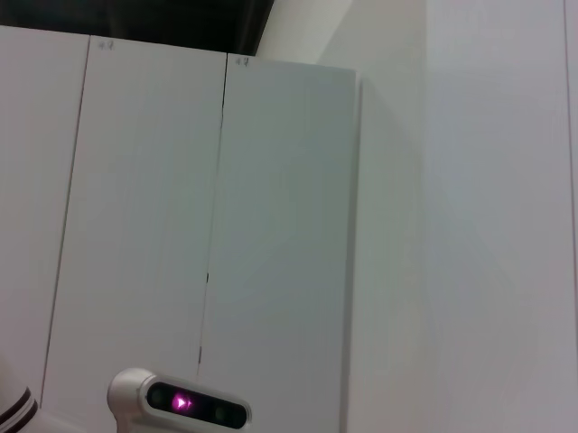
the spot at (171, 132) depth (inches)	50.8
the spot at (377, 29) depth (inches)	47.6
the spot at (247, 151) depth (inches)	51.1
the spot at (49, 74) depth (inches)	51.1
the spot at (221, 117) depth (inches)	51.4
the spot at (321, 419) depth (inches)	48.5
